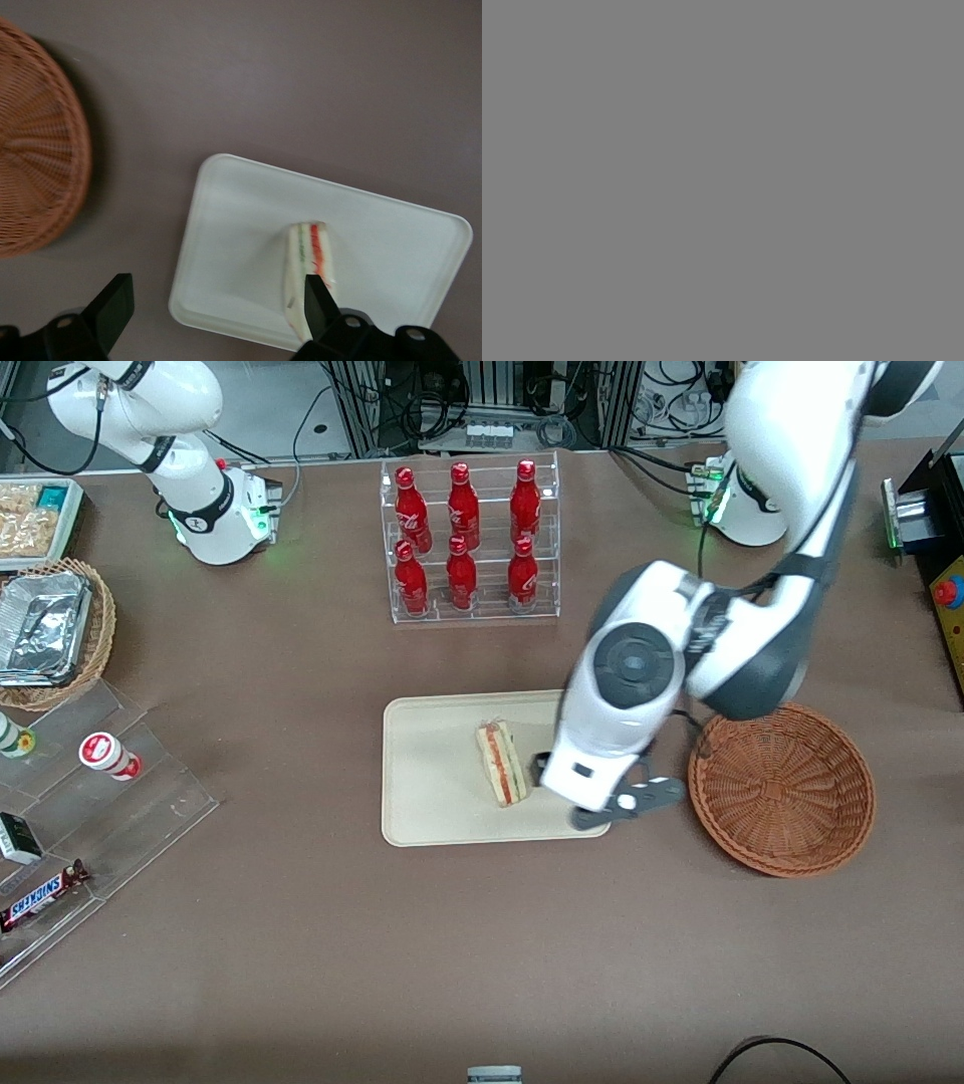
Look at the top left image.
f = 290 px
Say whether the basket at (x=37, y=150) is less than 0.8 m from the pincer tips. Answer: yes
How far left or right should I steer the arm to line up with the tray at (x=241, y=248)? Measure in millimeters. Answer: 11 mm right
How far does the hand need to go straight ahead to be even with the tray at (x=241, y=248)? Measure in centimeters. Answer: 23.8 cm
